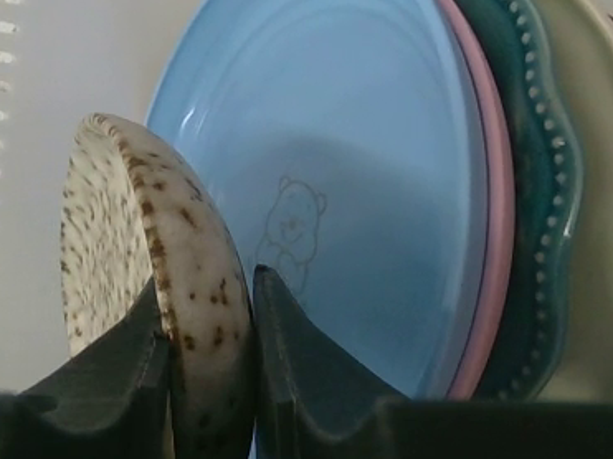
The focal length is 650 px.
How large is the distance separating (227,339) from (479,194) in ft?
0.21

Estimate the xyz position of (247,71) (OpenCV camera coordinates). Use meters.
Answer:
(-0.023, -0.061, 0.248)

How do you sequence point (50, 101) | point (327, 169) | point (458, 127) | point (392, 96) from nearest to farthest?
1. point (458, 127)
2. point (392, 96)
3. point (327, 169)
4. point (50, 101)

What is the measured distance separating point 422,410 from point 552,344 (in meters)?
0.13

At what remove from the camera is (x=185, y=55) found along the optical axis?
265 millimetres

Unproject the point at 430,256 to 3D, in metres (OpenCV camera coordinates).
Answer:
(0.030, 0.007, 0.168)

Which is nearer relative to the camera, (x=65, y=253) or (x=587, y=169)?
(x=587, y=169)

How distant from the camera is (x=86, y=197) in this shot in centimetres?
20.0

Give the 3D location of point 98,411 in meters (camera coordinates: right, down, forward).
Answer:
(-0.023, 0.020, 0.069)

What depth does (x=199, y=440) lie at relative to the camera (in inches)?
4.20

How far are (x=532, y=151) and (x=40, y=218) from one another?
20.2 centimetres

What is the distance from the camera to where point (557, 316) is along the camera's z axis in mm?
158

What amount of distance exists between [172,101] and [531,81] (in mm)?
163

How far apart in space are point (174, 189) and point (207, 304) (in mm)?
24

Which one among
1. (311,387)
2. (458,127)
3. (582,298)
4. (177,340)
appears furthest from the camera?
(582,298)

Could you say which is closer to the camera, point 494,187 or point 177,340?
point 177,340

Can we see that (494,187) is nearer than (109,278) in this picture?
Yes

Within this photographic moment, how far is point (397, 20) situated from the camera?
7.01 inches

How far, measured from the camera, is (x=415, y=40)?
17.1 centimetres

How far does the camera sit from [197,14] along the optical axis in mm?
253

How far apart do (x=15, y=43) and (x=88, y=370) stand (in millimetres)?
208

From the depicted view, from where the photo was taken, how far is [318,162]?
21.5 cm

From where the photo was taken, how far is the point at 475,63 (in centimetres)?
15.1
